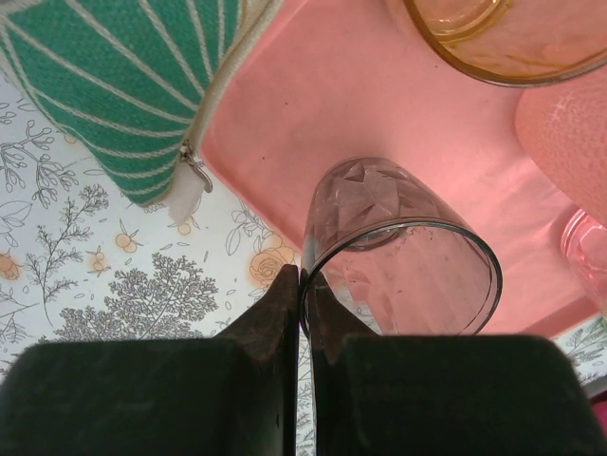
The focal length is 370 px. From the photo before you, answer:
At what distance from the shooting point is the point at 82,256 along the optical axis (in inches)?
9.97

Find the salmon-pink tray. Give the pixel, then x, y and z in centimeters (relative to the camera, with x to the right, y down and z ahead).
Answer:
(379,104), at (4.3, -6.6, 19.7)

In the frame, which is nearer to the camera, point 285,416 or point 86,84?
point 285,416

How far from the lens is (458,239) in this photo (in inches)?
5.95

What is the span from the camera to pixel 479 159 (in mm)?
208

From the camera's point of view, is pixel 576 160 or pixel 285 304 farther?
pixel 576 160

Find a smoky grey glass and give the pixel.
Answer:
[398, 261]

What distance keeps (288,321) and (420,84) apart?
155mm

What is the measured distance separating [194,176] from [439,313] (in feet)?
0.376

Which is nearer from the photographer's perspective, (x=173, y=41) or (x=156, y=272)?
(x=173, y=41)

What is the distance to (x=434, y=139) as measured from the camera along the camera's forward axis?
0.204m

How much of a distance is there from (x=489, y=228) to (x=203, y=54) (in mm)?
193

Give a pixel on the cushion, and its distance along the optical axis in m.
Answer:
(114,85), 0.103 m

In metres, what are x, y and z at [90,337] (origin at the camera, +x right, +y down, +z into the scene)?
(-0.163, 0.085, 0.287)

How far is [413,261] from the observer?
175mm

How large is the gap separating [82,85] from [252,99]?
108mm

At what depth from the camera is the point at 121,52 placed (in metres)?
0.097

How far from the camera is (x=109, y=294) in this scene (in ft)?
0.875

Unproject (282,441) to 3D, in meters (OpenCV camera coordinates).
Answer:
(-0.004, 0.042, 0.074)

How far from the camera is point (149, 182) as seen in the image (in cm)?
13.0
